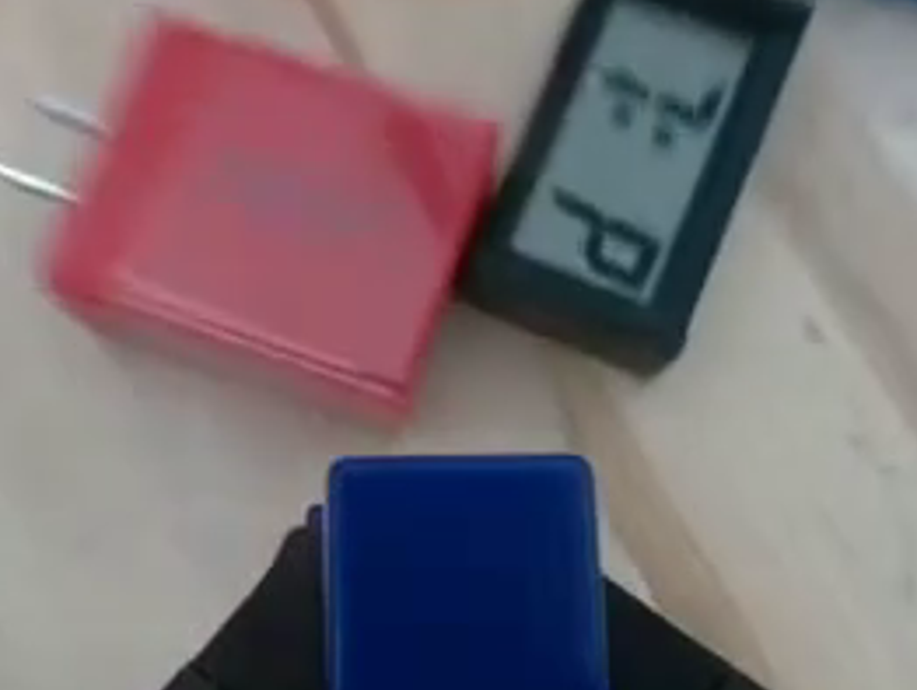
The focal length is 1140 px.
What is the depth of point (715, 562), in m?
0.175
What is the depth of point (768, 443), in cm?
17.9
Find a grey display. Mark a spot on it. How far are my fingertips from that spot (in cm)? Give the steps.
Where the fingertips would meet: at (415, 567), depth ≈ 11.0 cm
Grey display: at (631, 148), depth ≈ 17.6 cm
Forward = object depth - fingertip depth = 17.6 - 11.0 = 6.6 cm
Right of the fingertips ≈ 4.0 cm
Down from the fingertips ≈ -5.3 cm
Total distance = sqrt(forward^2 + right^2 + down^2) = sqrt(6.6^2 + 4.0^2 + (-5.3)^2) = 9.4 cm
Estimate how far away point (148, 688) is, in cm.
17.6
